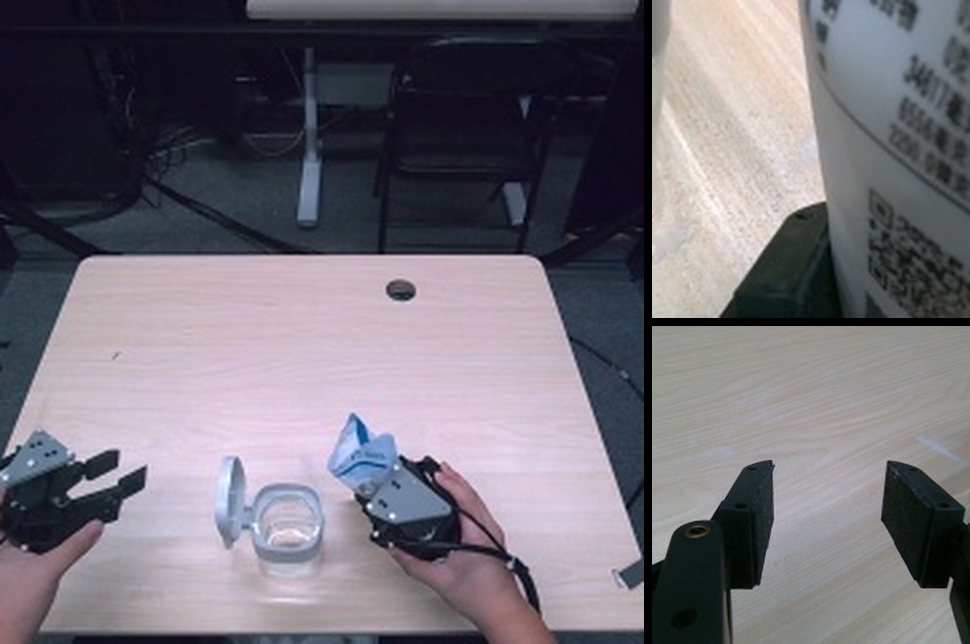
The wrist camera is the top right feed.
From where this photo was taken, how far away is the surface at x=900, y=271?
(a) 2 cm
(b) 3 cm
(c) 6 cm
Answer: c
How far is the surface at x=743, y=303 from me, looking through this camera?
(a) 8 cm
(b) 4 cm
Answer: a
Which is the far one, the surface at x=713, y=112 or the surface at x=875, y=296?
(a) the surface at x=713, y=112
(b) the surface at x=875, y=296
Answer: a
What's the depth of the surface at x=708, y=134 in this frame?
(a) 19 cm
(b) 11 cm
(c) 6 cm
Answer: a
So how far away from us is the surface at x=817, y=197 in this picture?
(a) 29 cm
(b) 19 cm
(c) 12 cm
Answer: b
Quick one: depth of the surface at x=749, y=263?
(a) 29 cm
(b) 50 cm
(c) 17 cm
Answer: c
